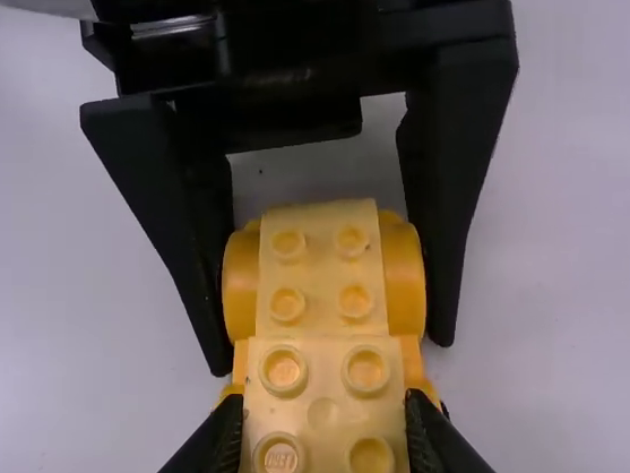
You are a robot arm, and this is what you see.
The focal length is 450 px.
<question>Compute the norm of the vector from pixel (558, 129) to pixel (389, 310). Answer in cm.</question>
<answer>approximately 12.1 centimetres</answer>
<question>How far back from the lens is pixel (558, 129)? Answer in cm.</question>
<answer>approximately 17.6 centimetres</answer>
<question>What's the camera depth reading for pixel (224, 86)? Answer in cm.</question>
<answer>approximately 10.6 centimetres</answer>
<question>Is pixel (499, 293) in front of pixel (210, 304), as seen from the camera?</question>
<answer>no</answer>
